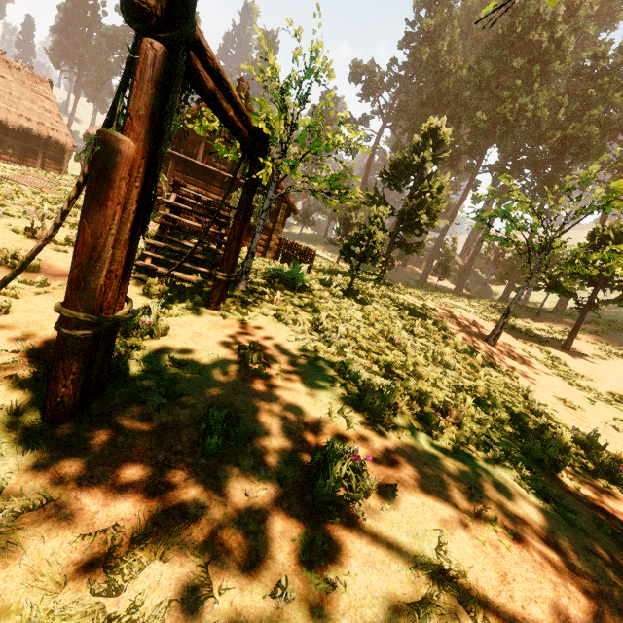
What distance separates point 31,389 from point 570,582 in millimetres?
5339

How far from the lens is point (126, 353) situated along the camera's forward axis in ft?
12.1

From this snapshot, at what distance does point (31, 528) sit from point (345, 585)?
6.92ft

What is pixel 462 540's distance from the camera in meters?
2.87

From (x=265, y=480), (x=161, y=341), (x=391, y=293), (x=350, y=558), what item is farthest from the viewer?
(x=391, y=293)

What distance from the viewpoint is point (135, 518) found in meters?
2.24

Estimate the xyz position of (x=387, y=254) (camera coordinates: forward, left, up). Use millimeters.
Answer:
(17234, -4228, 3151)

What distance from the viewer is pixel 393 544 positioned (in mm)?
2615

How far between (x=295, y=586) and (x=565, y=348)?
67.3 ft

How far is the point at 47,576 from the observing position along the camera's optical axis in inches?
70.1

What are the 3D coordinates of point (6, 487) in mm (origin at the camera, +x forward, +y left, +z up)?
(2148, 2105, -1212)

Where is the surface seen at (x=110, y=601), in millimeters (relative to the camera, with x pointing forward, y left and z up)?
(1781, 1149, -1656)

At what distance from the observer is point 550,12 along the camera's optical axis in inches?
1105

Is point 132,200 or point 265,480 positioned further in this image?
point 265,480

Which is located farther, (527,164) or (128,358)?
(527,164)

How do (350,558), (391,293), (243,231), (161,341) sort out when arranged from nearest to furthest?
(350,558)
(161,341)
(243,231)
(391,293)

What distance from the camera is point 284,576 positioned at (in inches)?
81.7

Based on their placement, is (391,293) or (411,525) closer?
(411,525)

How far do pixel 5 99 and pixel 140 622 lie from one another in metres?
36.0

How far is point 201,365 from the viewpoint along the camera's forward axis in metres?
4.24

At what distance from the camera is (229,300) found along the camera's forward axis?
6914mm

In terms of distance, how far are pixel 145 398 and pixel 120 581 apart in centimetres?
178

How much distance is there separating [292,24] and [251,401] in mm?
7576
